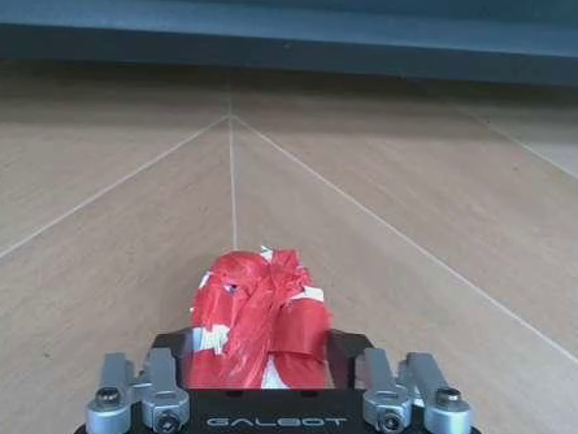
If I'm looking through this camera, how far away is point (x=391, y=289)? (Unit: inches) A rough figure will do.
11 in, roughly.
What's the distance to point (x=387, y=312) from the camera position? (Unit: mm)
About 274 mm.
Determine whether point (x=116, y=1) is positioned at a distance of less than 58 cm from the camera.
Yes.
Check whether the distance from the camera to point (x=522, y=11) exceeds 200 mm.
Yes.
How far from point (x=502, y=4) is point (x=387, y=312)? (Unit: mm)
About 201 mm.
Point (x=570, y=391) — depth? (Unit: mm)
The camera is 265 mm from point (x=570, y=391).
